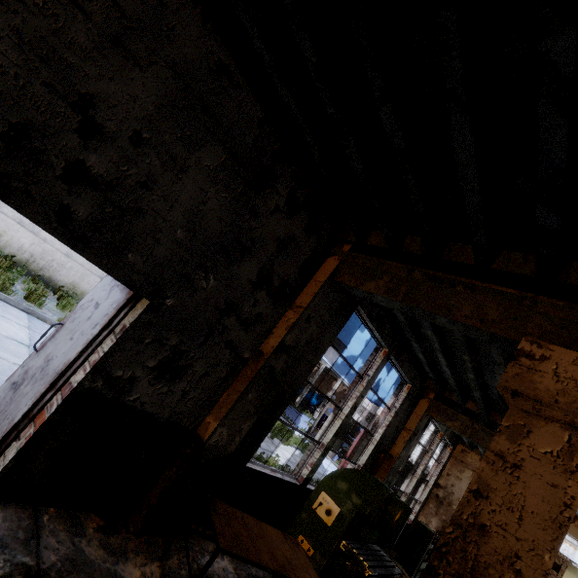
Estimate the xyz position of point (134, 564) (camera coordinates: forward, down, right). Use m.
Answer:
(3.14, 2.85, -1.59)

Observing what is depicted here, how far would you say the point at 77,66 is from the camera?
240 centimetres

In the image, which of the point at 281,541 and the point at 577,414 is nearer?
the point at 577,414

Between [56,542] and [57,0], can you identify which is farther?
[56,542]

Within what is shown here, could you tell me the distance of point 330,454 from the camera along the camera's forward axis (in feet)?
68.8

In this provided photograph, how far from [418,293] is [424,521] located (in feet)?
39.4

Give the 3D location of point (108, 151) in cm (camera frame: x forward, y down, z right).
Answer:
(265, -115, -151)

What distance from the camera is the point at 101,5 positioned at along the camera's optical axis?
2401 mm

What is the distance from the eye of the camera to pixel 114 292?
3656 millimetres

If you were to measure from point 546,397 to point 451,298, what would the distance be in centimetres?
123

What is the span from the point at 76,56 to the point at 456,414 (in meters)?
9.32

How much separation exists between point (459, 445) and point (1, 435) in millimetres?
14001

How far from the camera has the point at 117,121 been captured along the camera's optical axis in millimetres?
2635

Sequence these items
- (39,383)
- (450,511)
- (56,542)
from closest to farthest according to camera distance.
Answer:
1. (56,542)
2. (39,383)
3. (450,511)

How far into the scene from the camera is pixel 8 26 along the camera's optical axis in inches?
84.2

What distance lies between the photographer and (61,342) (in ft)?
11.8

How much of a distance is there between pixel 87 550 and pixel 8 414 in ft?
5.15

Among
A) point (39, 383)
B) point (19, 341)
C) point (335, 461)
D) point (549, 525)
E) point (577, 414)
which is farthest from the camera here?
point (335, 461)

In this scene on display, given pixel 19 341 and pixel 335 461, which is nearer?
pixel 19 341

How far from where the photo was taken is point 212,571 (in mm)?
3801

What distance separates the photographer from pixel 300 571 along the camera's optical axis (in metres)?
3.46

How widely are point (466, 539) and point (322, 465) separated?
16505mm

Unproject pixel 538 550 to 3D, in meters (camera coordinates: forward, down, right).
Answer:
(1.91, 1.65, 1.58)
